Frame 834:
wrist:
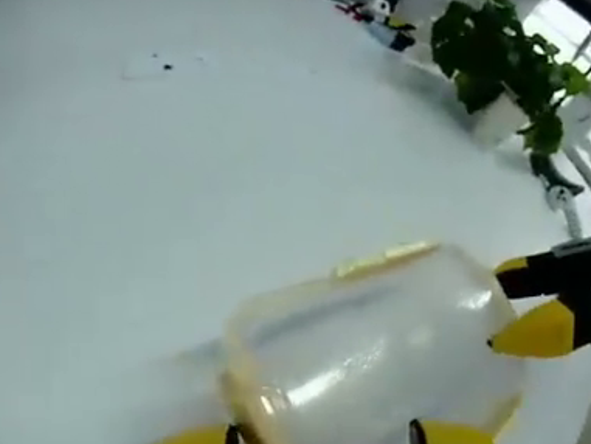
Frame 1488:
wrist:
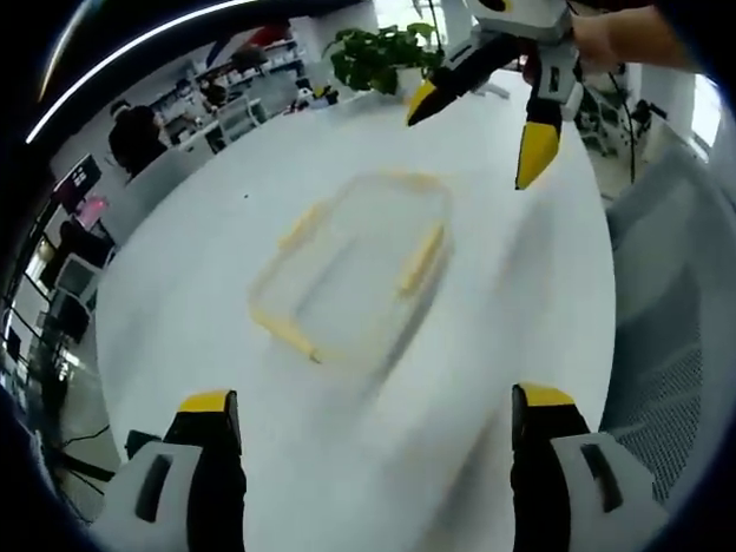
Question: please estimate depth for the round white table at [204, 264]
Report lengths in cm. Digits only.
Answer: 33.4

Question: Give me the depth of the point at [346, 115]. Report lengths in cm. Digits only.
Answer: 64.4

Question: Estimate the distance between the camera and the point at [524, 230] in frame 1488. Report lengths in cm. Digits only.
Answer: 24.3

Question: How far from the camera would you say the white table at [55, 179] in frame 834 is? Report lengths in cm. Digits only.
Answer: 19.7

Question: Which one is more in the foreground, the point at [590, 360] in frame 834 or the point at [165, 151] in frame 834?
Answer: point at [165, 151] in frame 834

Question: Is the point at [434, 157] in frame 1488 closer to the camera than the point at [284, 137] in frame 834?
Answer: no

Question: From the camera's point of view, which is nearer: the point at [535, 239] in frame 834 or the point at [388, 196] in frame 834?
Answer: point at [388, 196] in frame 834

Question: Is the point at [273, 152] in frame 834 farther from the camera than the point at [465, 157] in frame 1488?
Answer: no

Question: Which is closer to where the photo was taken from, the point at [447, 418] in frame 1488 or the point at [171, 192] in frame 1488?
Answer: point at [447, 418] in frame 1488

